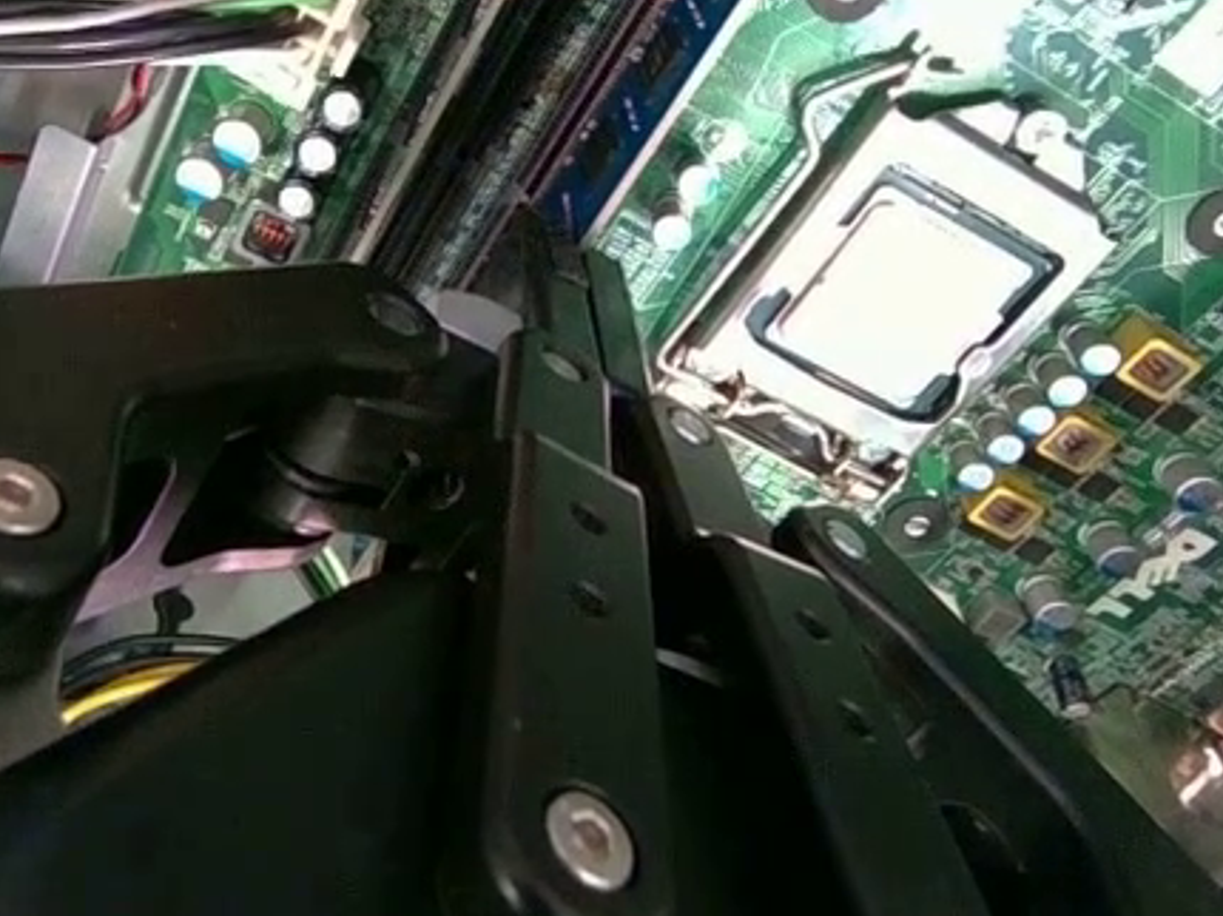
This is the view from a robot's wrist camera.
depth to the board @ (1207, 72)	166 millimeters
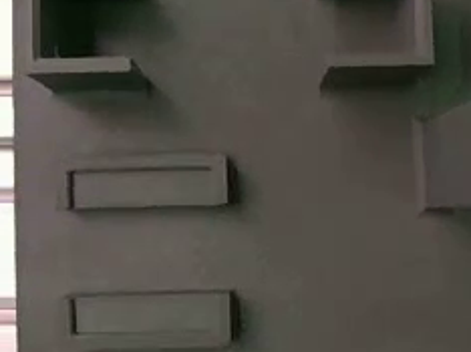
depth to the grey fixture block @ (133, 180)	271 millimeters
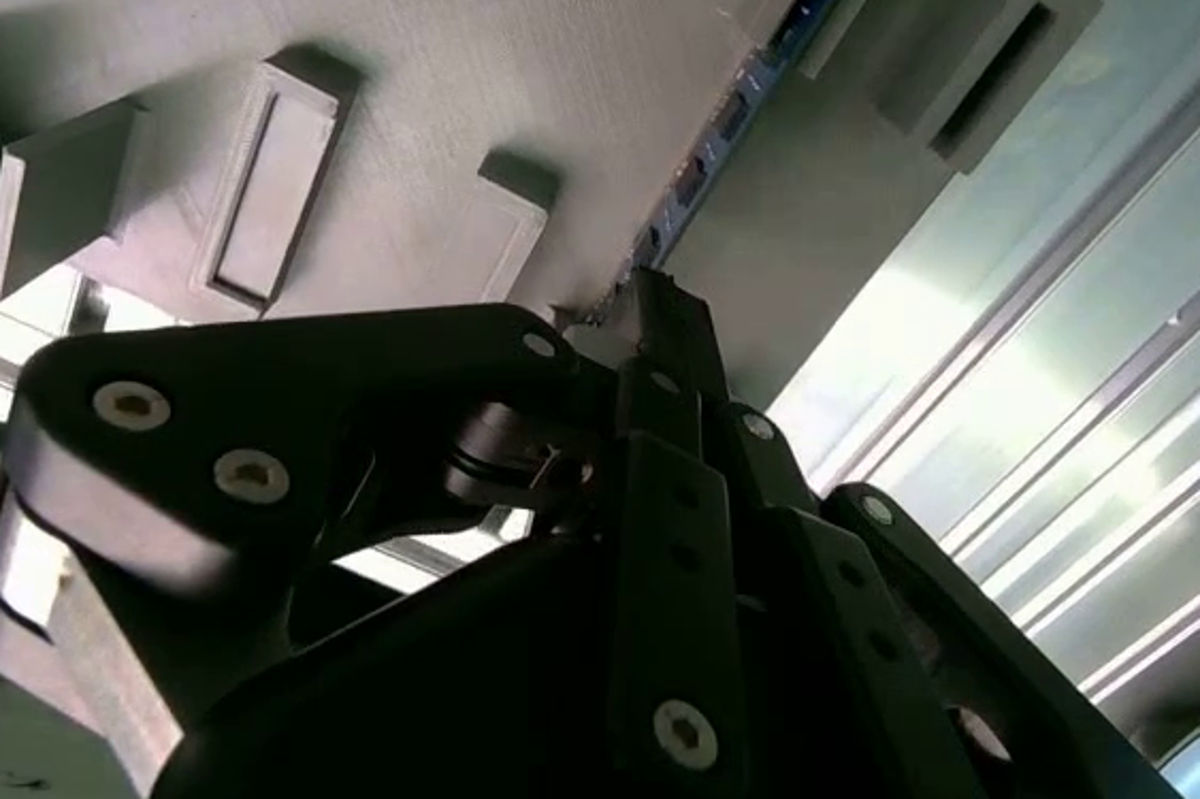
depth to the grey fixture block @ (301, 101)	168 millimeters
